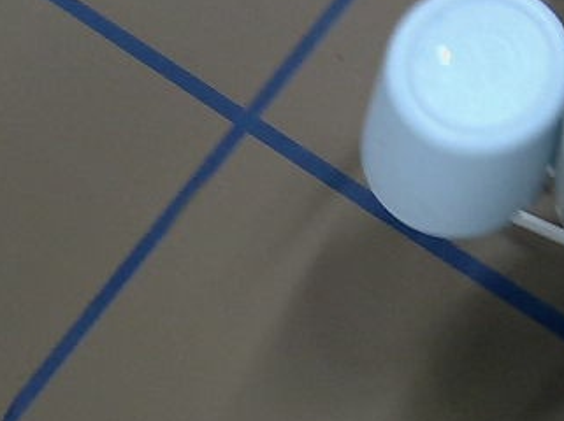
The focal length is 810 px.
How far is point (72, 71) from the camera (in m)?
0.470
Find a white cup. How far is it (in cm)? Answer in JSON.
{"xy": [471, 92], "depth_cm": 25.1}
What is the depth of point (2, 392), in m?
0.432
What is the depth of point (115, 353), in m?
0.423
